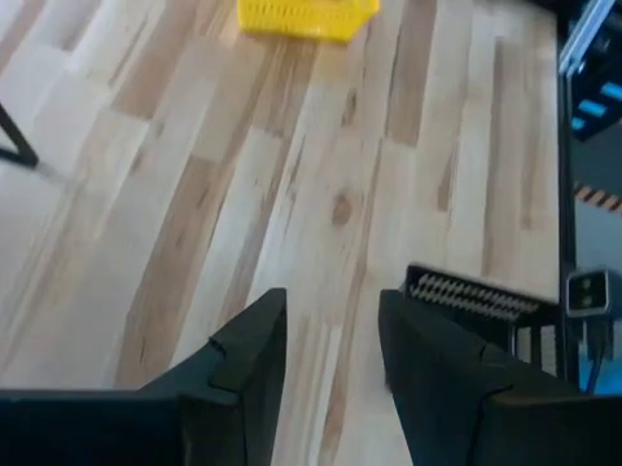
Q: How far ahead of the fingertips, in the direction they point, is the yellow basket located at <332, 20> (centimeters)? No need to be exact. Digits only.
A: 40
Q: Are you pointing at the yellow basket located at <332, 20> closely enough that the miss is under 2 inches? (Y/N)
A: N.
